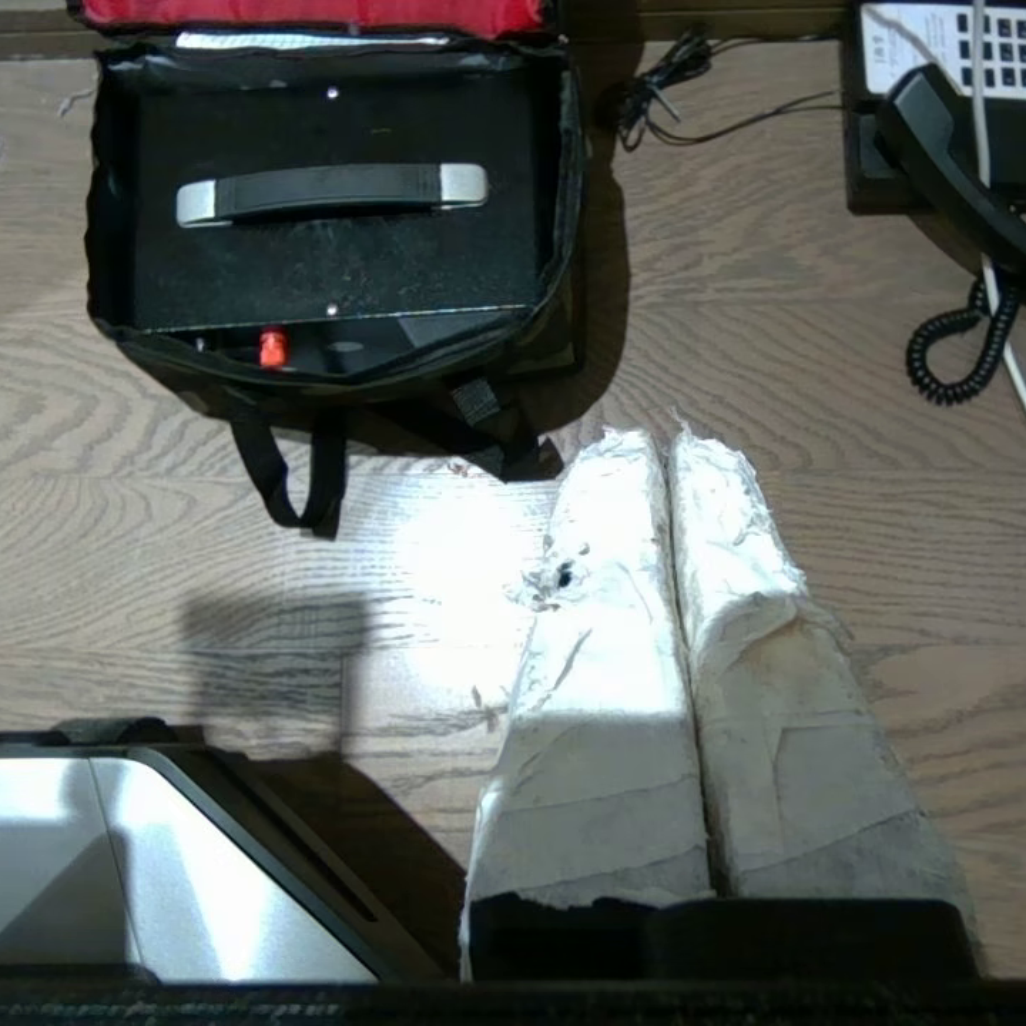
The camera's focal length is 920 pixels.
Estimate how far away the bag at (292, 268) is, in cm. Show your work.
True size ≈ 30.8 cm
Edges: (90, 268), (577, 268)
Apparent size = 577 − 90 = 487 px
Distance = focal length × true size ÷ apparent size = 920 × 30.8 ÷ 487 = 58.2 cm
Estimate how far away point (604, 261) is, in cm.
73.8
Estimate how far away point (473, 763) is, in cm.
67.4
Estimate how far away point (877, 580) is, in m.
0.69
